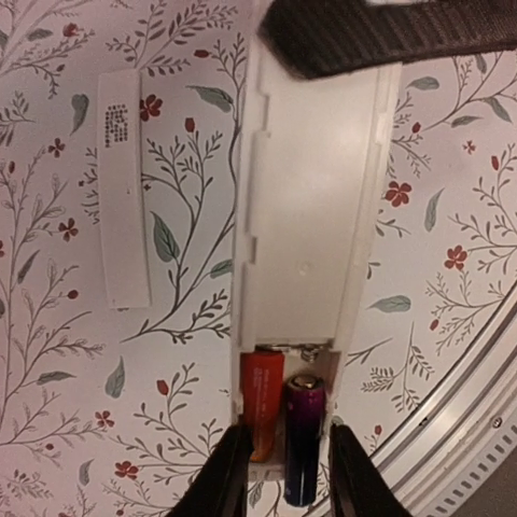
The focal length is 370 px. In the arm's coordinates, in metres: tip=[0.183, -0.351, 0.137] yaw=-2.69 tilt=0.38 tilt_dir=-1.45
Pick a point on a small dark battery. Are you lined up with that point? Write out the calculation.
Small dark battery: pixel (306, 397)
Spot straight below the gripper: (289, 442)
Gap right in the picture: about 0.003 m
Gap up in the picture: about 0.016 m
Picture right, in the arm's axes = (cos(yaw), sin(yaw)) = (cos(-2.69), sin(-2.69)) = (-0.900, -0.436)
Picture up, in the arm's axes = (-sin(yaw), cos(yaw)) = (0.436, -0.900)
Move = gap right * picture right + gap up * picture up = 0.003 * (-0.900, -0.436) + 0.016 * (0.436, -0.900) = (0.004, -0.016) m
Goal = tip + move = (0.183, -0.351) + (0.004, -0.016) = (0.187, -0.367) m
Distance to move = sqrt(0.004^2 + (-0.016)^2) = 0.016 m
Lined up (within 0.02 m)? 0.016 < 0.02, so yes
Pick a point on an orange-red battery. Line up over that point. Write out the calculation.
Orange-red battery: pixel (261, 366)
Spot straight below the gripper: (289, 442)
Gap right in the picture: about -0.007 m
Gap up in the picture: about 0.026 m
Picture right, in the arm's axes = (cos(yaw), sin(yaw)) = (cos(-2.69), sin(-2.69)) = (-0.900, -0.436)
Picture up, in the arm's axes = (-sin(yaw), cos(yaw)) = (0.436, -0.900)
Move = gap right * picture right + gap up * picture up = -0.007 * (-0.900, -0.436) + 0.026 * (0.436, -0.900) = (0.018, -0.020) m
Goal = tip + move = (0.183, -0.351) + (0.018, -0.020) = (0.201, -0.371) m
Distance to move = sqrt(0.018^2 + (-0.020)^2) = 0.027 m
Lined up to begin with (within 0.02 m)? 0.027 >= 0.02, so no
